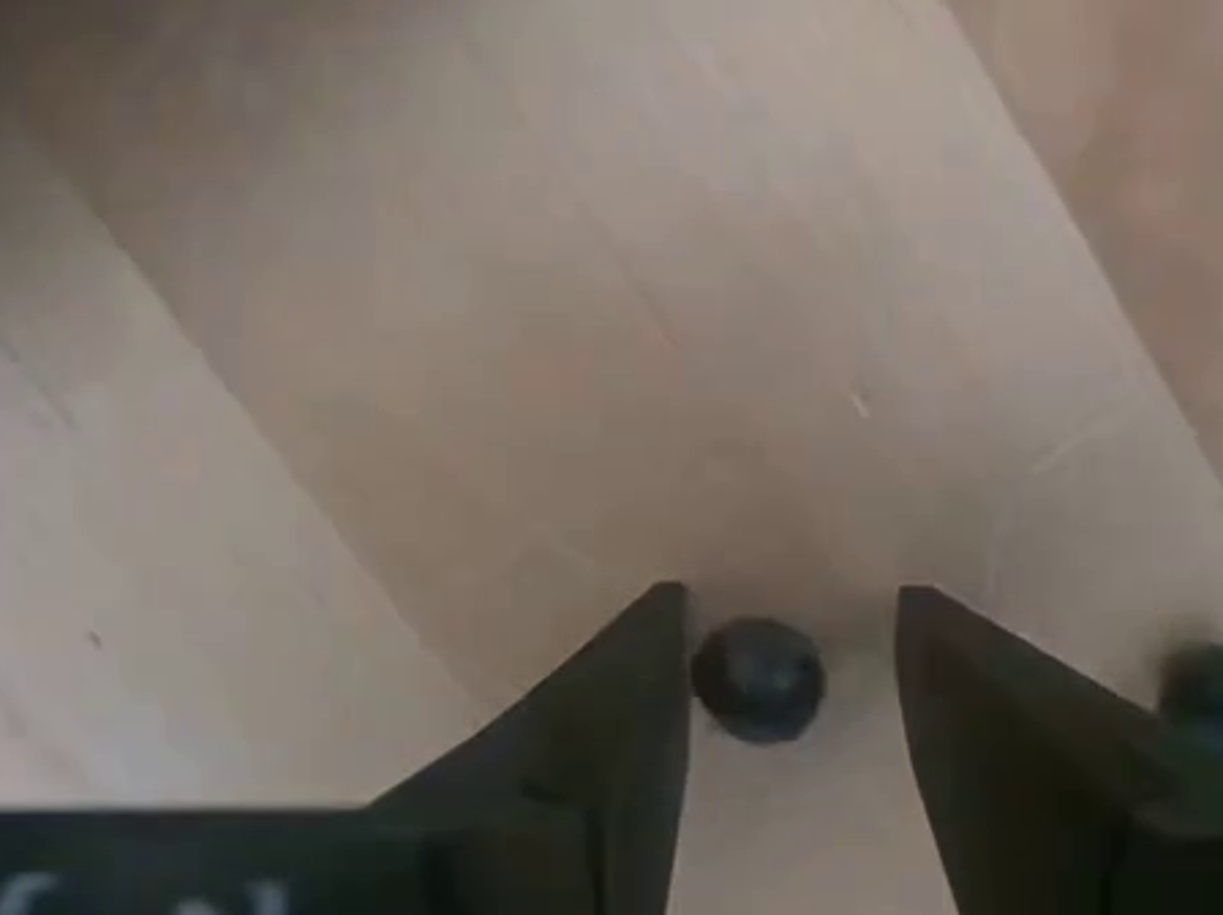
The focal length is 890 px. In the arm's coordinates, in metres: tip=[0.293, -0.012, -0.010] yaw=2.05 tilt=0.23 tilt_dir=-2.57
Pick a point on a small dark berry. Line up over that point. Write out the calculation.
Small dark berry: pixel (753, 676)
Where the gripper would land: (811, 642)
Offset right in the image ~ -0.006 m
Offset up in the image ~ -0.003 m
Image right, in the arm's axes = (cos(yaw), sin(yaw)) = (cos(2.05), sin(2.05)) = (-0.461, 0.887)
Image up, in the arm's axes = (-sin(yaw), cos(yaw)) = (-0.887, -0.461)
Move = offset right * image right + offset up * image up = -0.006 * (-0.461, 0.887) + (-0.003) * (-0.887, -0.461) = (0.005, -0.004) m
Goal = tip + move = (0.293, -0.012) + (0.005, -0.004) = (0.298, -0.016) m
Distance to move = sqrt(0.005**2 + (-0.004)**2) = 0.006 m
Lined up before the move (within 0.02 m)? 0.006 < 0.02, so yes
